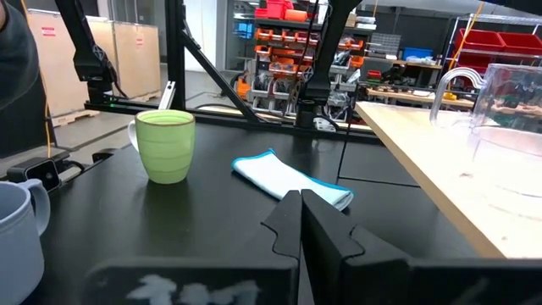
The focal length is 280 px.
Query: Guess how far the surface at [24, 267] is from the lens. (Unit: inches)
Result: Roughly 8.9 in
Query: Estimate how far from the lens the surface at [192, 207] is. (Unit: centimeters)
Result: Roughly 39.6 cm
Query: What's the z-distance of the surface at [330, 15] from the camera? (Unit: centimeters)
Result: Roughly 59.9 cm
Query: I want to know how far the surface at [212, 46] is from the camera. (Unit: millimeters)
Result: Roughly 4205 mm
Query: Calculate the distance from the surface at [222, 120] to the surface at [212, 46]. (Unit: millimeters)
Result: Roughly 3881 mm
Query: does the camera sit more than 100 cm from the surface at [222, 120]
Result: Nope
